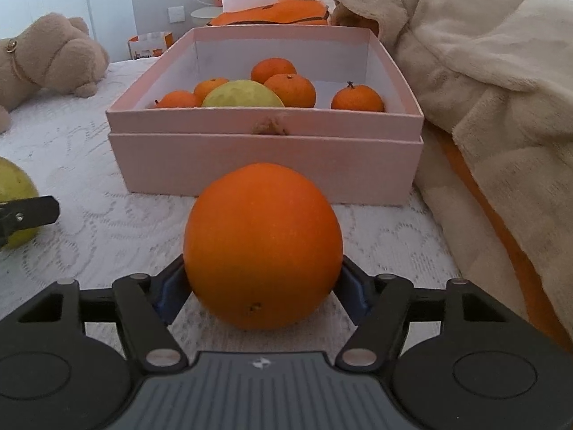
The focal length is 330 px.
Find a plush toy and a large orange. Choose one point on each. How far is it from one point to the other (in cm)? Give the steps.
Plush toy: at (56, 55), depth ≈ 33.1 cm
Large orange: at (263, 251), depth ≈ 9.9 cm
Difference in the image plane ≈ 31.2 cm
Depth difference = 33.1 − 9.9 = 23.2 cm
Total distance = √(difference in the image plane² + depth difference²) = √(31.2² + 23.2²) = 38.9 cm
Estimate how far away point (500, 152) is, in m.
0.147
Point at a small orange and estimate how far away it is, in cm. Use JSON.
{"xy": [360, 97], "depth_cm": 25.4}
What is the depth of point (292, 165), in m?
0.194
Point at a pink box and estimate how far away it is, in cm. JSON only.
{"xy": [363, 157], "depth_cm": 18.4}
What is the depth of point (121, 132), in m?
0.194
